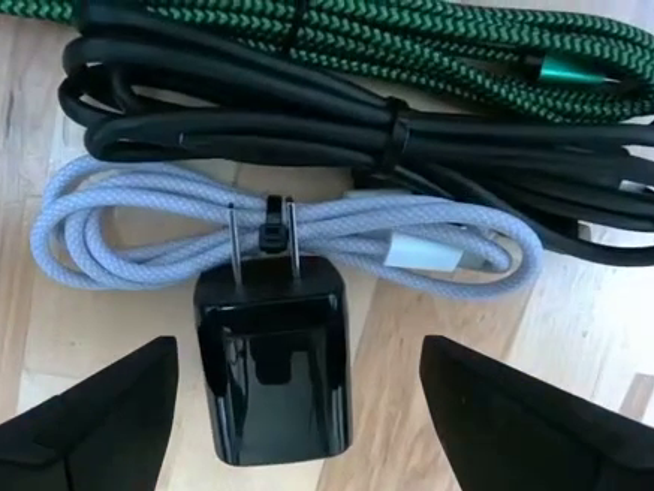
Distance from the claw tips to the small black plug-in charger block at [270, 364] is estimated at 13 millimetres.
